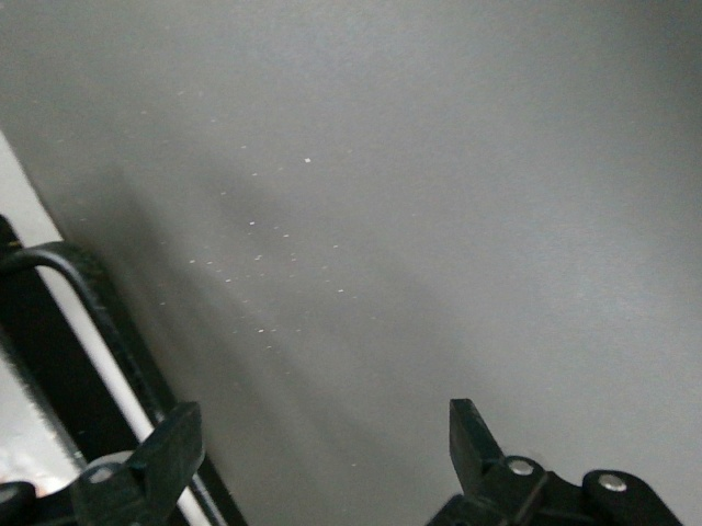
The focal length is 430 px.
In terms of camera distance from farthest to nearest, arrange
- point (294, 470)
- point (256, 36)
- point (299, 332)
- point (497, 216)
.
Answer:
point (294, 470) > point (299, 332) > point (497, 216) > point (256, 36)

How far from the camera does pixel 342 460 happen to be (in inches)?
13.88

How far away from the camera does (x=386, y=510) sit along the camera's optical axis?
0.364 metres

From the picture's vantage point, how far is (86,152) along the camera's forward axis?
11.51 inches

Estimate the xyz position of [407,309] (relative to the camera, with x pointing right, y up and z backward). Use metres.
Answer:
(0.040, -0.031, -0.317)

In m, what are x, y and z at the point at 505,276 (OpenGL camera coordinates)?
(0.110, -0.007, -0.309)

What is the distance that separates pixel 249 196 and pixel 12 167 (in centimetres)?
16.3

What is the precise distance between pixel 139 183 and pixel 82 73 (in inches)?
3.05

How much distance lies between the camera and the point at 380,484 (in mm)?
358

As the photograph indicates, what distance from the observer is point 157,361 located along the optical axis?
332 millimetres

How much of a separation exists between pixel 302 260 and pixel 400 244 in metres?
0.072

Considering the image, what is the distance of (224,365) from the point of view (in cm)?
33.2

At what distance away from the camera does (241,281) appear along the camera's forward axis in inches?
12.38

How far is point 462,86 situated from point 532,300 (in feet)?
0.526

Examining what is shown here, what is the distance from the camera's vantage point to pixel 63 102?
0.284 meters

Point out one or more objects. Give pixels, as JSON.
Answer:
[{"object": "handle", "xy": [93, 317]}]

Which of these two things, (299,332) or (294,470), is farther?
(294,470)
